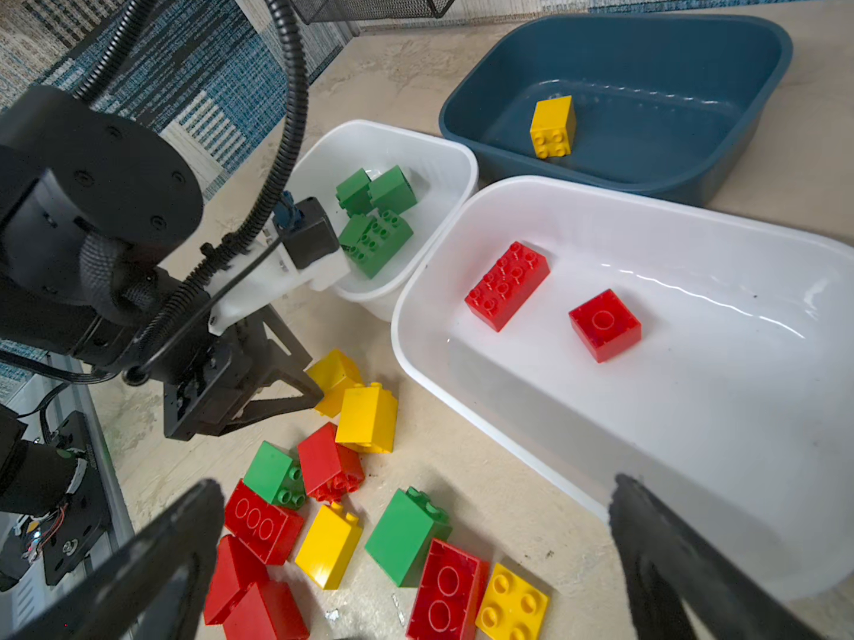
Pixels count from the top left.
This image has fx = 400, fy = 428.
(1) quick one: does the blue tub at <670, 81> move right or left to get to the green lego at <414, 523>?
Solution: Left
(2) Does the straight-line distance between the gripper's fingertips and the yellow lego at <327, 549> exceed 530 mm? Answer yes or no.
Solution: No
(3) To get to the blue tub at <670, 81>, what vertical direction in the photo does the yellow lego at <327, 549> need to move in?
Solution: Up
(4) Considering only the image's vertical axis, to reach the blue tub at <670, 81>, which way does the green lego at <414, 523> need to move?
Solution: Up
